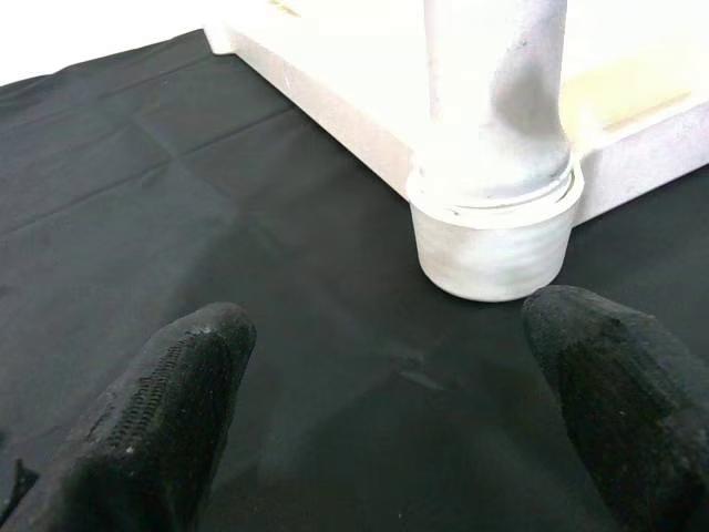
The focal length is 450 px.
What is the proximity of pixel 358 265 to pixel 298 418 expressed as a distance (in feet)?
0.242

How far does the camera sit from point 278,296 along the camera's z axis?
0.623 feet

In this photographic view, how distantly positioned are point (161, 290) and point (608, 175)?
0.636 ft

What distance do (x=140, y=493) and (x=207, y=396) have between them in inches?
0.74

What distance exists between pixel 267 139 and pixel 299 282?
0.148 meters

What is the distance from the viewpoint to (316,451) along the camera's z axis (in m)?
0.136

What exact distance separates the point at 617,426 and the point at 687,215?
0.154m

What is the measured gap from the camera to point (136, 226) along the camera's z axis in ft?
0.821

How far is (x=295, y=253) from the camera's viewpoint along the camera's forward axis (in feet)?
0.689

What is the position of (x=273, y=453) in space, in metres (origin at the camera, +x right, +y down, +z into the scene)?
(-0.026, 0.058, 0.138)

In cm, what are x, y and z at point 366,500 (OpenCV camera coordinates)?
(0.2, 6.5, 12.4)

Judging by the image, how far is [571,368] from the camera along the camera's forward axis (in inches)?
3.22

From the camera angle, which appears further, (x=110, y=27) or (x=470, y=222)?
(x=110, y=27)

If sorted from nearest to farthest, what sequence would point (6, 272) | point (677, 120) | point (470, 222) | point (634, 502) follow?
point (634, 502) → point (470, 222) → point (677, 120) → point (6, 272)

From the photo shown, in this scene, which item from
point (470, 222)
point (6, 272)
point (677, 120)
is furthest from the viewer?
point (6, 272)

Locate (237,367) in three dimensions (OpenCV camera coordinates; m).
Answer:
(-0.024, 0.020, 0.089)

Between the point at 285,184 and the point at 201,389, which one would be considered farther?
the point at 285,184

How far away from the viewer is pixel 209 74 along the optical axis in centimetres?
43.2

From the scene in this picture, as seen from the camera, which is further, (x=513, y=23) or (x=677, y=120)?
(x=677, y=120)

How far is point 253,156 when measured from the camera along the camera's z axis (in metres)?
0.289

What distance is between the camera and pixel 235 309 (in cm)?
9.7

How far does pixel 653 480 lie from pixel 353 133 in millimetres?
208

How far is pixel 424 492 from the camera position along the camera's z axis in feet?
0.401
